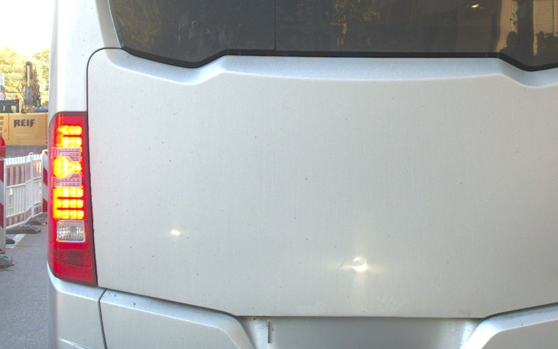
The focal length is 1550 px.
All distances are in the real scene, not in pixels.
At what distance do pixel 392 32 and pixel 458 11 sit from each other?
27cm

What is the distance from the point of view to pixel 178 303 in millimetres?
6104

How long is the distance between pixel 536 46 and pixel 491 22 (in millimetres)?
207

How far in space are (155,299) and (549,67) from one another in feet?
5.85

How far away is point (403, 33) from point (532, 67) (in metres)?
0.52

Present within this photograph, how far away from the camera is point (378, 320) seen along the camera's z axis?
240 inches

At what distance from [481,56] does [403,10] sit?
353 mm

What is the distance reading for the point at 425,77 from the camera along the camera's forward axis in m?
6.02

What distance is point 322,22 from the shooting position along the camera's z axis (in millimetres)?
6092

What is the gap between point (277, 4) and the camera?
6.08 metres

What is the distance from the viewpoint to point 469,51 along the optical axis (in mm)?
6065

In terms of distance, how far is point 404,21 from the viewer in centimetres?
607

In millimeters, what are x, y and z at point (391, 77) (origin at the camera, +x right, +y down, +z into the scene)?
(437, -374, 6038)

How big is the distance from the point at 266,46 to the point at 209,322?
1.10 meters

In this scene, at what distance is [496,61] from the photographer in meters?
6.08

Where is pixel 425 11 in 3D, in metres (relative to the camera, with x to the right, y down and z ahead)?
(0.57, -0.63, 6.06)

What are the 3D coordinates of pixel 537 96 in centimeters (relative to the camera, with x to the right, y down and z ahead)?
(101, -30, 607)

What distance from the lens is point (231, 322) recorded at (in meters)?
6.06
